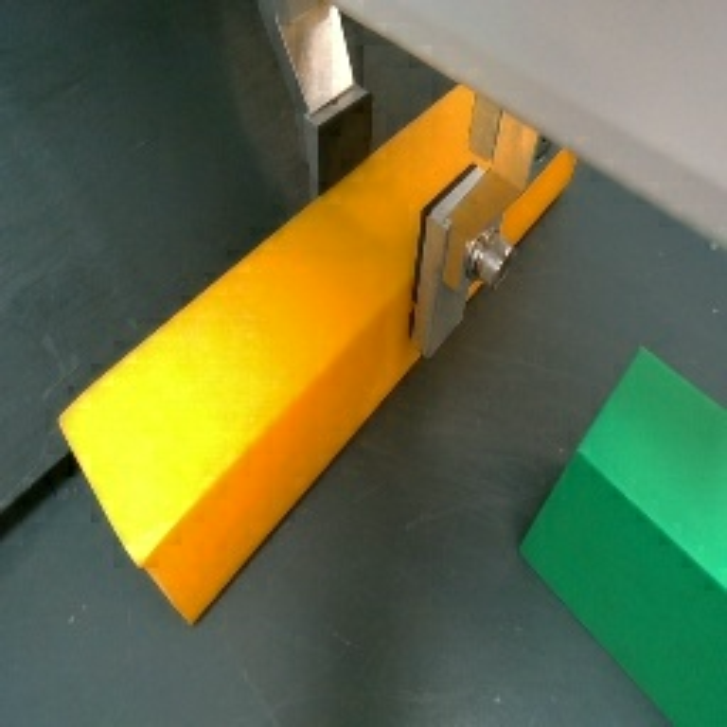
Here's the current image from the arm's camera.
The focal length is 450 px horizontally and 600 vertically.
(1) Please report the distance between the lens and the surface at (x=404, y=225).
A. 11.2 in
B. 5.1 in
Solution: B
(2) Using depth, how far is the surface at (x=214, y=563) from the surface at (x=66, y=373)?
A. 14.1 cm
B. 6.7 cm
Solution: B
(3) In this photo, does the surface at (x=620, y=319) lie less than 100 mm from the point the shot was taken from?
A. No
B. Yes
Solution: A
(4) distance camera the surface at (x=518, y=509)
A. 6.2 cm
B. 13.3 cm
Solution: B
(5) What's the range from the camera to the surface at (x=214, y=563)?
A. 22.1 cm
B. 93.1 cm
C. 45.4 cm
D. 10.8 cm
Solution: D
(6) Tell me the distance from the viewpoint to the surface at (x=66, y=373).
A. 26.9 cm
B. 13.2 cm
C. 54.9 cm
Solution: B
